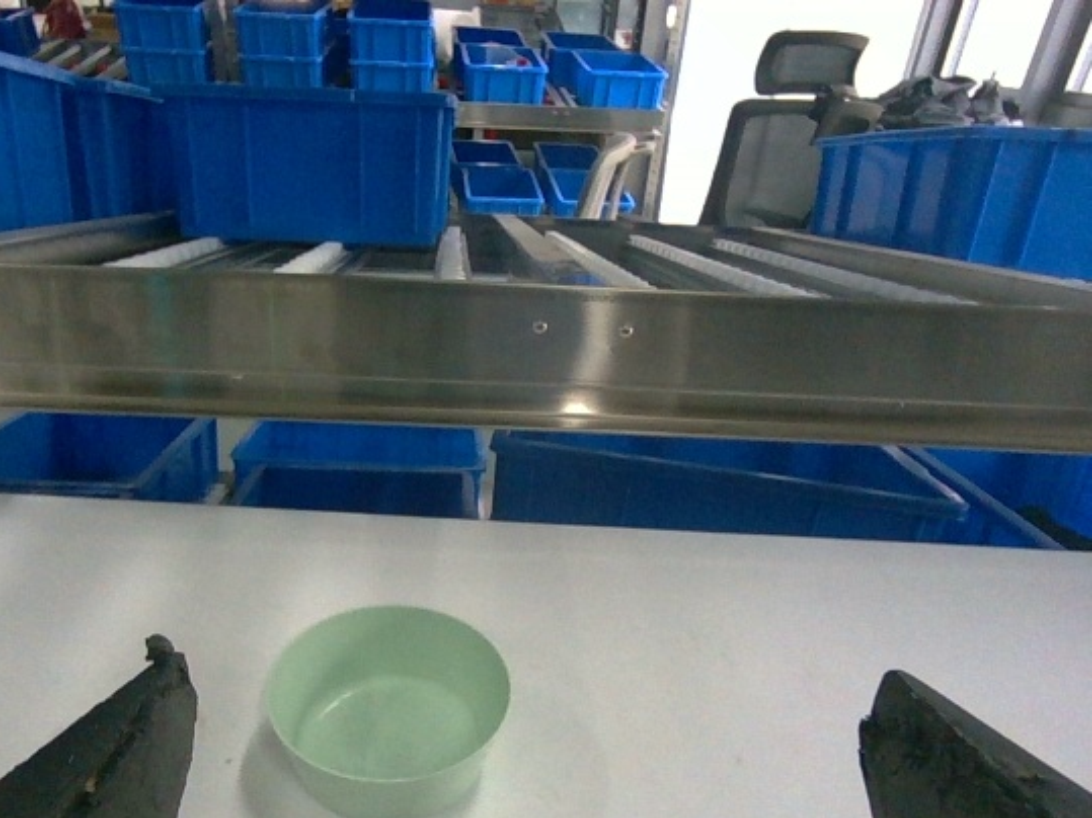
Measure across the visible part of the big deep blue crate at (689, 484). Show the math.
Physical span ≈ 48.5 cm
Opposite edges: (497, 475), (959, 497)
Apparent span = √((959 - 497)² + (497 - 475)²) = 463 px
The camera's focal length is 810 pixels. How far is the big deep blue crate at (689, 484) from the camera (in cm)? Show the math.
Depth = focal length × physical span / apparent span = 810 × 48.5 / 463 = 84.8 cm
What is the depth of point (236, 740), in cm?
41.4
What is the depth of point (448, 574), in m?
0.557
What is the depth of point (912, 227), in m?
1.125
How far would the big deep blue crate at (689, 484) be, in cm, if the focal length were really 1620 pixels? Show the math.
Depth = focal length × physical span / apparent span = 1620 × 48.5 / 463 = 169.7 cm
